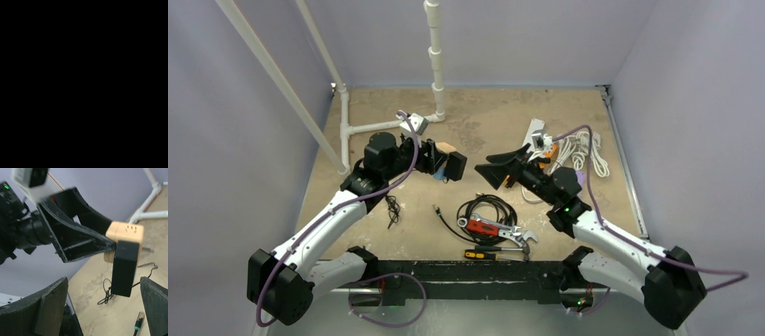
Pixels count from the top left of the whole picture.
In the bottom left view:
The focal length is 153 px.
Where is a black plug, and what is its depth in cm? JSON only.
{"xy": [124, 267], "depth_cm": 19.5}
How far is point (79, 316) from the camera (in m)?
0.530
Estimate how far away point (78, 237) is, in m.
0.225
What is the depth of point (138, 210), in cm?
69.0
